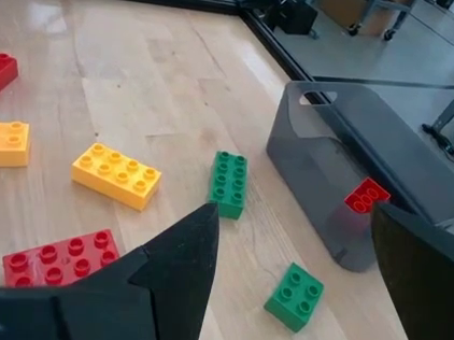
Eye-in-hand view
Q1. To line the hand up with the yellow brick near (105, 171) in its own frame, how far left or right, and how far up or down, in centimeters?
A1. Left: 13.4 cm, down: 5.3 cm

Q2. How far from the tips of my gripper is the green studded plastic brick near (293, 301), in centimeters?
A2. Approximately 17.3 cm

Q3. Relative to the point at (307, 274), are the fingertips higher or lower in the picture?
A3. Higher

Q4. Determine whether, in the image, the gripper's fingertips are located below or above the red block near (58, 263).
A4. Above

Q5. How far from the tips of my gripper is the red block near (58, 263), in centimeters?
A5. Approximately 18.5 cm

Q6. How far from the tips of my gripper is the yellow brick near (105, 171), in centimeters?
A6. Approximately 21.5 cm

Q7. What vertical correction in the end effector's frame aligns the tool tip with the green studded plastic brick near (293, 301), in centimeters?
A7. Down: 13.5 cm

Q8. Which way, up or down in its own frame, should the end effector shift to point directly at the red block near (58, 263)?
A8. Down

